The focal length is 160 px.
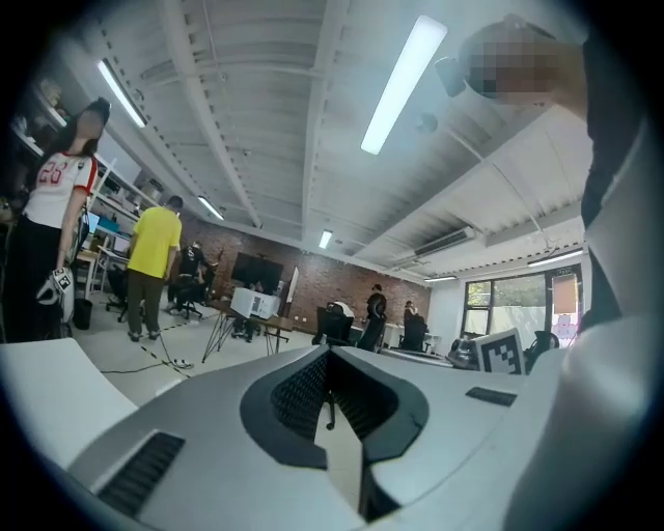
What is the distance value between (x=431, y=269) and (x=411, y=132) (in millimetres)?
4716

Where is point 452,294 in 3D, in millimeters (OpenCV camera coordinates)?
(4184, 989, 4602)

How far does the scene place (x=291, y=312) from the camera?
453.5 cm

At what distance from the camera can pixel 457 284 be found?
4559 mm

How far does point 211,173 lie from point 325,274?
405.8 centimetres

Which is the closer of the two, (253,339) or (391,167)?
(391,167)

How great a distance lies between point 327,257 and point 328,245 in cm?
41.2

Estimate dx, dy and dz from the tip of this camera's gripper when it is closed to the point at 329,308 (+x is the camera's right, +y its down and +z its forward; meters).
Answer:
(-0.048, 0.589, 2.172)

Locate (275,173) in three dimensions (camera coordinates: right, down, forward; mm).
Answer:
(-991, -1613, 2428)

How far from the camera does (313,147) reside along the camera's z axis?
159.3 centimetres

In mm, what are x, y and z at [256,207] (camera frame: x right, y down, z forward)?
(-2012, -1545, 3816)

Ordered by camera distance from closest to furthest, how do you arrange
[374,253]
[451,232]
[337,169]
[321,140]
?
[321,140], [337,169], [451,232], [374,253]

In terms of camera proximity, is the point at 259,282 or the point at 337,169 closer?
the point at 337,169

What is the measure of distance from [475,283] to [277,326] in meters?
5.842

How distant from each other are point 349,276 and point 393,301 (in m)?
1.835

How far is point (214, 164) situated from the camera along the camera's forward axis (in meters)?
2.319

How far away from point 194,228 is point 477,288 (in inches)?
381.91

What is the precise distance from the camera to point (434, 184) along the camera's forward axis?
5.987ft

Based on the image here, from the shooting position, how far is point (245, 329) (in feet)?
9.186

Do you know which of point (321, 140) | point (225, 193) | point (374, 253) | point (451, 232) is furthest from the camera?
point (374, 253)

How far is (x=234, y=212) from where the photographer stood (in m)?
4.101

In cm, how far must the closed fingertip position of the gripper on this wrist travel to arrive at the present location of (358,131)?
207.5

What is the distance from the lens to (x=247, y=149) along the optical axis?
194.1 centimetres

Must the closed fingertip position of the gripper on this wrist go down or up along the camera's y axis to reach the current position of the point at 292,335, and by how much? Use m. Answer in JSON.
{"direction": "down", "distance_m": 1.803}

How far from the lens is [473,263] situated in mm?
3693

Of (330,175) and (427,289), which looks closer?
(330,175)

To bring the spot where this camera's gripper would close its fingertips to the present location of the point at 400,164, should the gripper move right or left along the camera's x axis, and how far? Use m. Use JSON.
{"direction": "right", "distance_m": 0.879}
